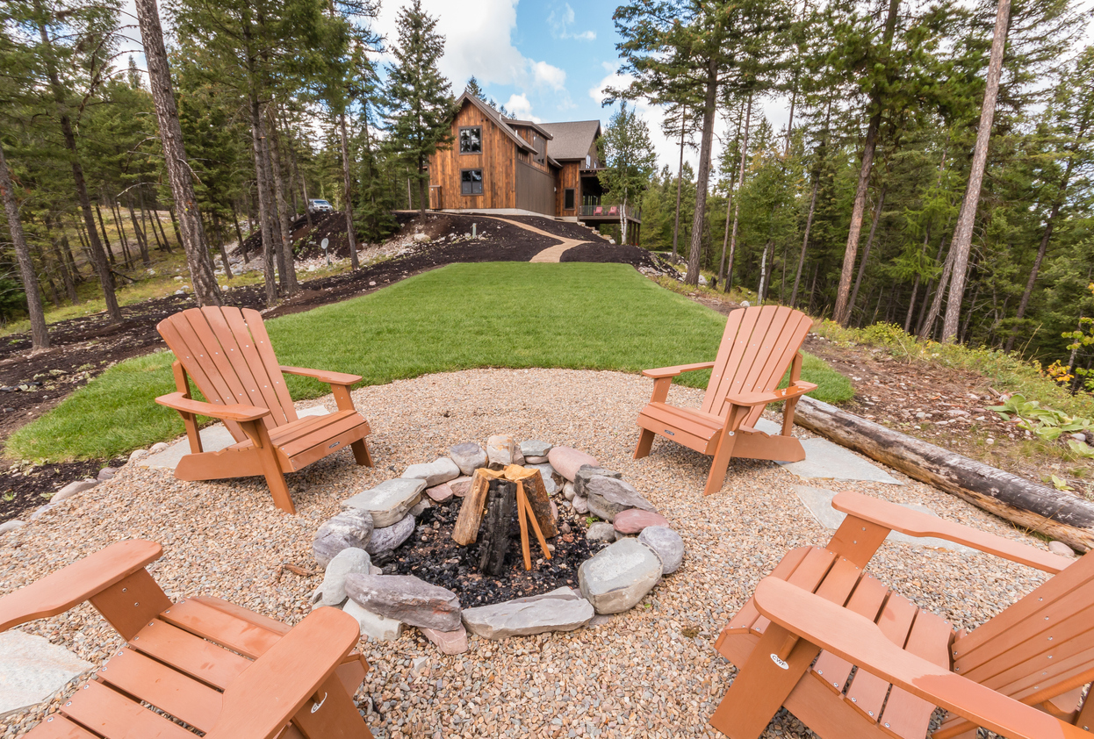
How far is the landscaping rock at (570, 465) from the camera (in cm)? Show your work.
Endpoints: (553, 446), (597, 466)
True size ~ 32.2 cm
Size in pixels = sqrt((597 - 553)**2 + (466 - 446)**2) = 48 px
Focal length ~ 410 px
Depth = focal length * true size / size in pixels = 410 * 32.2 / 48 = 275.0 cm
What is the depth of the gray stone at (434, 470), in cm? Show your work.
Endpoints: (402, 478), (456, 464)
True size ~ 35.4 cm
Size in pixels = sqrt((456 - 402)**2 + (478 - 464)**2) = 56 px
Depth = focal length * true size / size in pixels = 410 * 35.4 / 56 = 259.2 cm
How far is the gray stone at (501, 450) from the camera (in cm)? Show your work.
Endpoints: (499, 434), (499, 469)
True size ~ 23.5 cm
Size in pixels = 469 - 434 = 35 px
Depth = focal length * true size / size in pixels = 410 * 23.5 / 35 = 275.3 cm
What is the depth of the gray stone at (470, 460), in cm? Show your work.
Endpoints: (449, 456), (487, 456)
True size ~ 25.2 cm
Size in pixels = 487 - 449 = 38 px
Depth = focal length * true size / size in pixels = 410 * 25.2 / 38 = 271.9 cm
